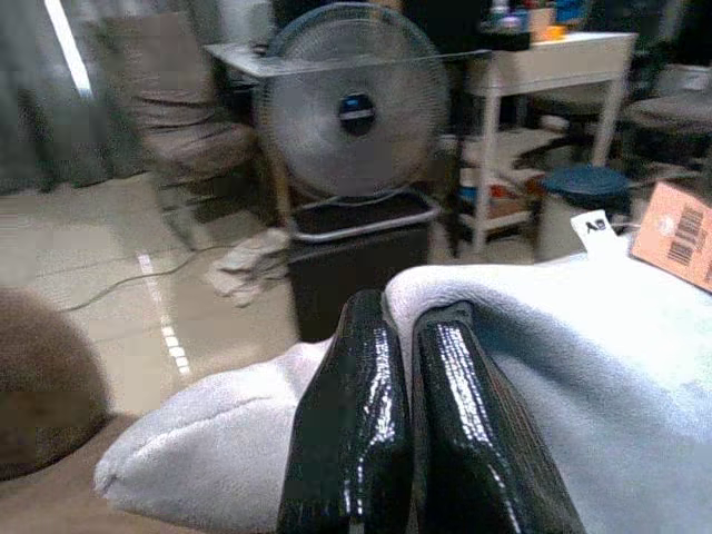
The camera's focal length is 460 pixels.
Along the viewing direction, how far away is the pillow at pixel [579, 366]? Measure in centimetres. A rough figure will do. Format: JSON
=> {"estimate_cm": 9}
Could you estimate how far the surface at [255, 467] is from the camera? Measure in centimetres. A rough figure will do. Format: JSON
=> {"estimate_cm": 9}
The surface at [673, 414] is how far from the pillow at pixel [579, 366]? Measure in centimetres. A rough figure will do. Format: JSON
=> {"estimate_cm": 2}
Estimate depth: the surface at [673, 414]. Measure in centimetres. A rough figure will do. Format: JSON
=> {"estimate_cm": 9}
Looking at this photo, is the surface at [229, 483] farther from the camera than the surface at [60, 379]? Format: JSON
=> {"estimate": false}
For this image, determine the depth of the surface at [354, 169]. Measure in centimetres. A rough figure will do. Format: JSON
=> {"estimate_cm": 108}
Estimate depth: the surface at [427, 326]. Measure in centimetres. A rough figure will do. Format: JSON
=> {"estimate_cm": 8}
